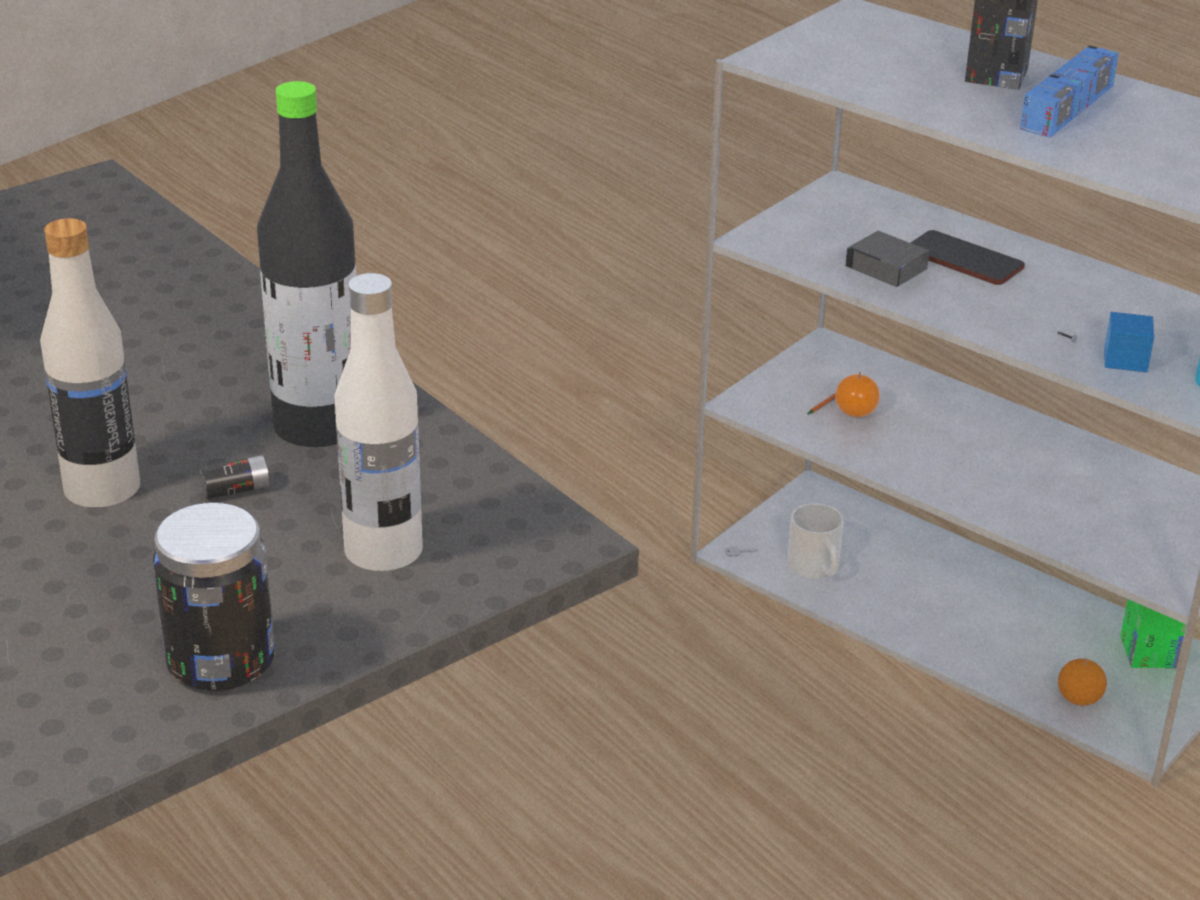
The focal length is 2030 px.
Distance of the battery at column 234, row 477 from the lens? Round it. Answer in a sentence.
The camera is 1.6 metres from the battery at column 234, row 477.
Of point column 802, row 601 and the jar at column 213, row 596, which has the smaller depth? Tell me briefly.
Closer: the jar at column 213, row 596
Estimate the distance that separates the bottle at column 86, row 377 and the jar at column 213, row 596. Round it. Tell me briefly.
Estimated: 0.3 metres.
Is the bottle at column 86, row 377 nearer to the point the photo was taken from than point column 31, row 318? Return a boolean.
True
